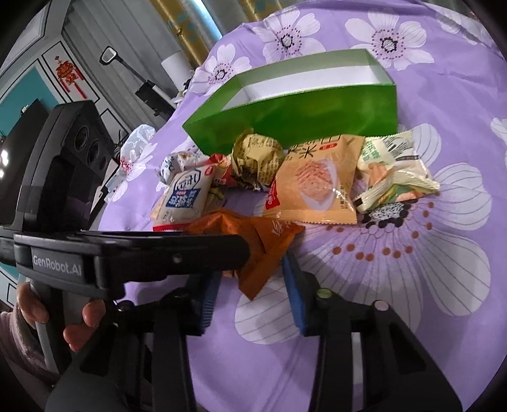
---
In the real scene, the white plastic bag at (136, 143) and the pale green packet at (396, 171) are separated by 96.3 centimetres, point to point.
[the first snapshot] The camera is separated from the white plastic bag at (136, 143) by 75.9 centimetres.
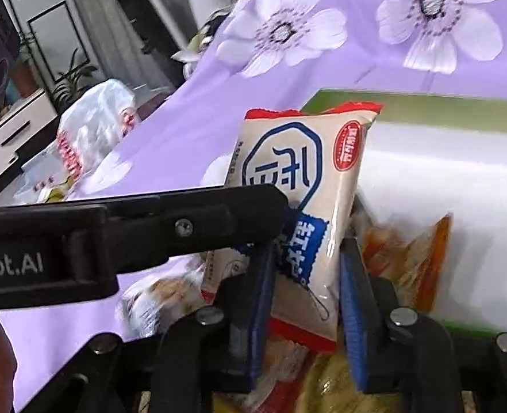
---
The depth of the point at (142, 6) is 115.3 centimetres.
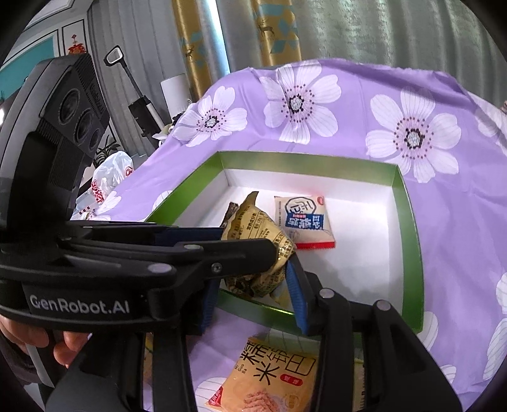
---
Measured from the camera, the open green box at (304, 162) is 24.9 centimetres away.
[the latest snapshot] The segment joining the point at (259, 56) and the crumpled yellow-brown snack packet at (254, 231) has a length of 103.6 centimetres.
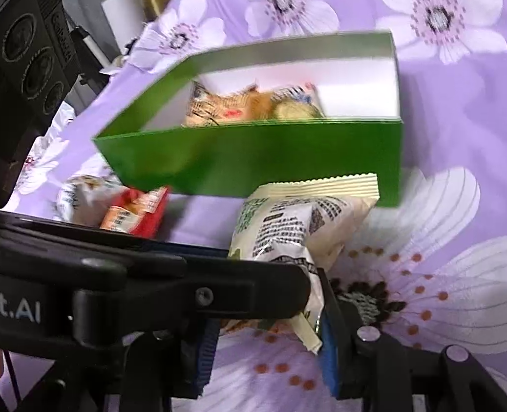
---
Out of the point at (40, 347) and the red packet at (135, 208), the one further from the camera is the red packet at (135, 208).
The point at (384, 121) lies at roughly 14.8 centimetres from the camera.
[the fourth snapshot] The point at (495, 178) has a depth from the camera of 17.3 centimetres.
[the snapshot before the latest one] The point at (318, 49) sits 60.3 centimetres from the camera.
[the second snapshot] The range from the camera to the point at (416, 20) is 42.0 centimetres.
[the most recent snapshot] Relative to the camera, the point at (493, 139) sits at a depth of 19.7 centimetres.
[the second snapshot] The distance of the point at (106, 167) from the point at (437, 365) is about 49.9 centimetres.
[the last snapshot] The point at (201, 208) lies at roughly 24.8 centimetres from the camera.
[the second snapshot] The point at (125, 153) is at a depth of 49.3 centimetres.
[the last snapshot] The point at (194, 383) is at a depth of 6.7 centimetres.
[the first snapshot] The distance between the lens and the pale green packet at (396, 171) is 11.1 centimetres.
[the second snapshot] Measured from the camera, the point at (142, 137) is 51.6 centimetres away.
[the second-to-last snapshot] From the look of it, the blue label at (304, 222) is 23.1 centimetres from the camera.
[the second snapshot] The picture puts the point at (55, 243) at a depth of 5.8 centimetres.
